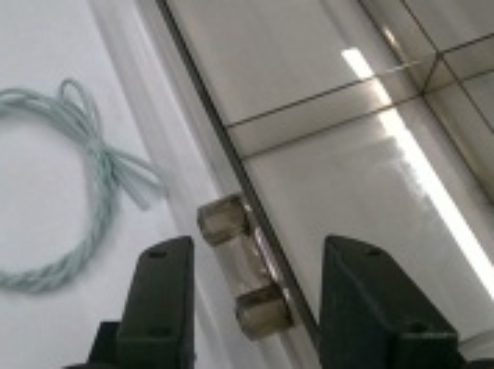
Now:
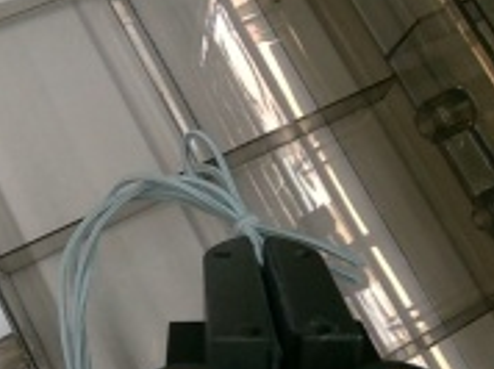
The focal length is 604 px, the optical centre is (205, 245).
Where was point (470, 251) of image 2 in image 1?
out of view
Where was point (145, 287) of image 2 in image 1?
[357, 188]
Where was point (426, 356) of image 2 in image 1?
out of view
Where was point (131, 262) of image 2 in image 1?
[343, 165]
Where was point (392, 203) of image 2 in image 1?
out of view
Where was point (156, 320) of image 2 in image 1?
[368, 219]
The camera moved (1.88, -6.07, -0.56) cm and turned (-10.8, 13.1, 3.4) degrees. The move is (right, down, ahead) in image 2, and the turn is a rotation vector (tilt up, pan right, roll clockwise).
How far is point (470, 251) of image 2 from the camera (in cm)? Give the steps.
In image 1: out of view, so can't triangulate
Depth by eye ≈ 19.1 cm
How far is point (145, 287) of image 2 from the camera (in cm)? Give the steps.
In image 1: (357, 188)
Lens distortion: small
With the camera's turn undone = (357, 188) rotated by (10.8, -13.1, -3.4) degrees = (211, 68)
Parallax in y = 68 − 287 = -219 px
Pixels from centre = 68 − 245 = -177 px
Depth = (focal length × move down − pixels from centre × move ahead) ÷ parallax = (604 × (-6.07) − (-177) × (-0.56)) ÷ (-219) = (-3666.28 − 99.12) ÷ (-219) = -3765.4 ÷ (-219) = 17.2 cm
